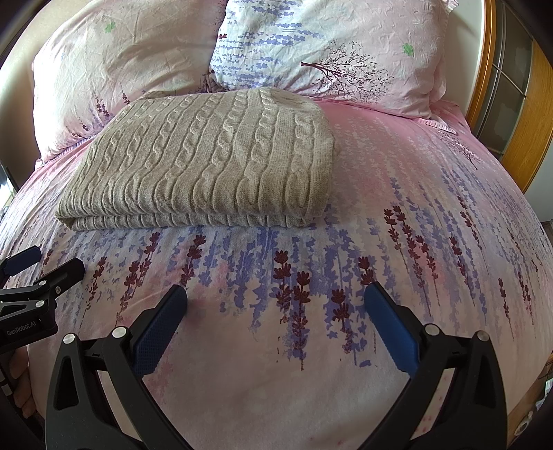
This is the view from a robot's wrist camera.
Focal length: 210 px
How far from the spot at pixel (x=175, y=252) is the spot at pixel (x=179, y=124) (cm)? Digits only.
10.9

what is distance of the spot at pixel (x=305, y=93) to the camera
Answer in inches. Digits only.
11.4

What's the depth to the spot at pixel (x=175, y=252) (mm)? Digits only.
126

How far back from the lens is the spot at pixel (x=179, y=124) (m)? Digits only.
0.154

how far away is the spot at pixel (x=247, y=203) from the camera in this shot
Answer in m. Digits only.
0.122

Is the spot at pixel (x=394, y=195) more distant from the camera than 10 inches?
no

